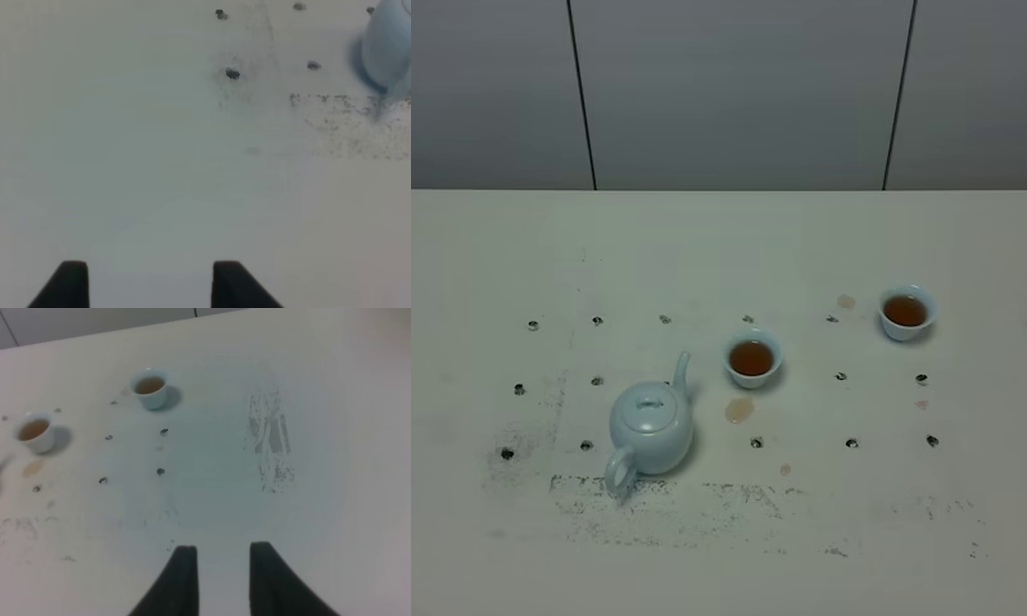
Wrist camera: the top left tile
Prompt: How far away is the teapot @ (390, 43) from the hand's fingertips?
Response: 13.5 inches

